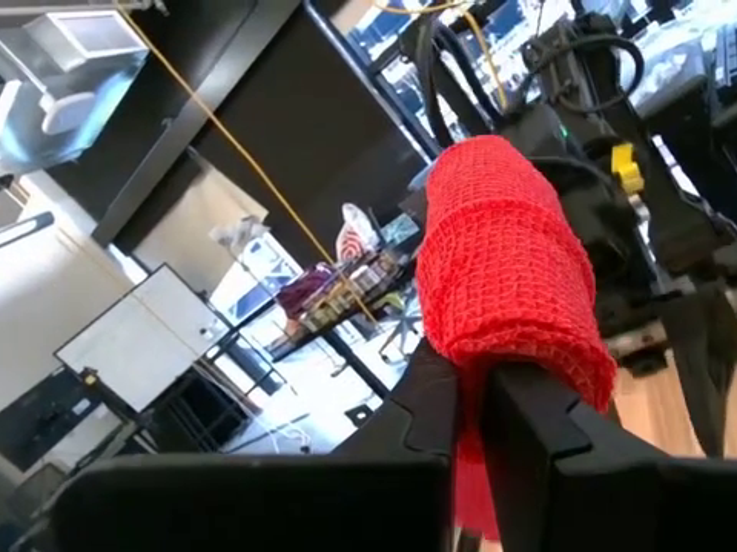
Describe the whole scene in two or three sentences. A dark gripper holds a rolled-up piece of mesh-like material close to the camera. Behind it is a tilted view of a cluttered room with a whiteboard, a shelf of assorted items and hanging cables. Dark robotic equipment with black cables stands on the right.
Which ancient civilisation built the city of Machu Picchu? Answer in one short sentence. Machu Picchu was built by the Inca.
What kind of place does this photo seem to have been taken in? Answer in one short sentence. It seems to be an indoor lab or workshop.
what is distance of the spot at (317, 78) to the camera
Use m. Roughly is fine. The distance between the lens and the spot at (317, 78) is 3.4 m.
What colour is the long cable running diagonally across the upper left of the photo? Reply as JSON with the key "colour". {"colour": "yellow"}
